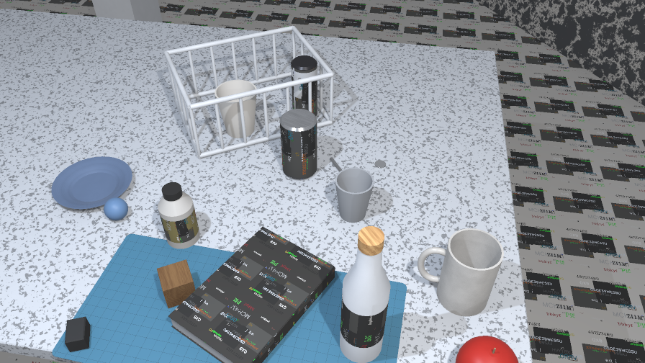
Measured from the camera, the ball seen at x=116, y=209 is 93.1 centimetres away.
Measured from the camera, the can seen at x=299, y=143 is 97.2 centimetres away.
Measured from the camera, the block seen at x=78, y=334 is 76.2 centimetres away.
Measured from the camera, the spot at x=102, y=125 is 115.6 centimetres away.
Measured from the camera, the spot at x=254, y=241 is 88.7 centimetres away.
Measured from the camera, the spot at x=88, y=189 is 100.8 centimetres away.
